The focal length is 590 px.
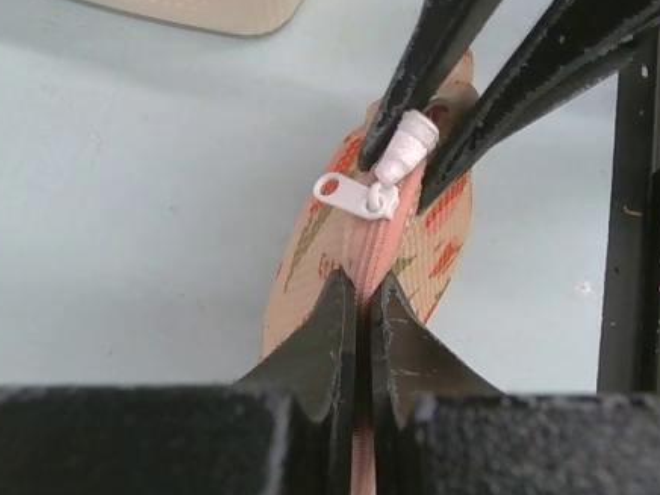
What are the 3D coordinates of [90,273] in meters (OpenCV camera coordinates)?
(-0.171, 0.018, 0.435)

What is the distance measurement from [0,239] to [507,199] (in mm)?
374

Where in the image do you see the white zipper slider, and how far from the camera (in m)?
[380,202], 0.134 m

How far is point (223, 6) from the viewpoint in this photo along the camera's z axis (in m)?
0.435

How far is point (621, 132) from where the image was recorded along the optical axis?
1.490 ft

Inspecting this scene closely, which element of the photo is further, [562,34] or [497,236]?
[497,236]

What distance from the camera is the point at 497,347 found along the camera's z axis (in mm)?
414

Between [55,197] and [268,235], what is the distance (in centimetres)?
16.2

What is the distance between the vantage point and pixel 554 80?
0.125m

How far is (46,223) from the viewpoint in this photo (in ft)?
1.460

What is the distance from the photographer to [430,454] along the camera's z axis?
0.114 ft

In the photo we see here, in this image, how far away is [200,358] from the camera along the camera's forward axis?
1.372 feet

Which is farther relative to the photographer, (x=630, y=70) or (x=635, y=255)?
(x=630, y=70)

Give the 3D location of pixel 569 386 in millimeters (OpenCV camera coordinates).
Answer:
(167, 97, 406)

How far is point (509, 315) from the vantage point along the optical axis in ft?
1.375

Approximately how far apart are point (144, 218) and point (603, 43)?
15.02 inches

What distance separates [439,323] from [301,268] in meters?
0.265

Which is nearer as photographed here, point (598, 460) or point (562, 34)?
point (598, 460)
